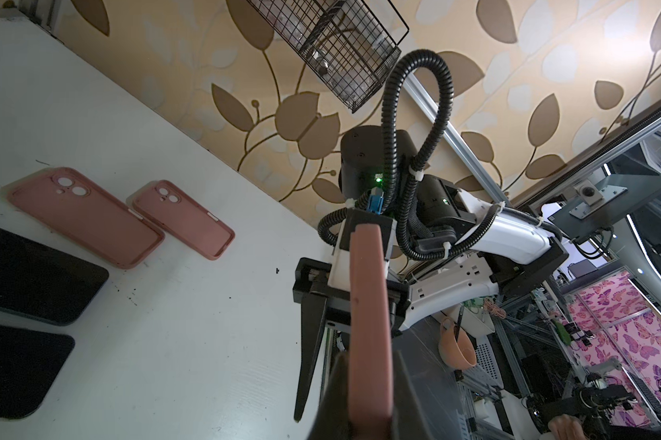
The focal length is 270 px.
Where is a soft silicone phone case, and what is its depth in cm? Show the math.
Location: (59, 196)
Edges: (71, 239), (103, 189)
Apparent size = sqrt((103 - 71)**2 + (239 - 189)**2) = 59 px
Real size ~ 7.9 cm
Depth = focal length * real size / apparent size = 270 * 7.9 / 59 = 36.2 cm
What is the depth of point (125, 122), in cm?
47.8
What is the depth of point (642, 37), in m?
0.532
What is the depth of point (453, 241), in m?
0.293
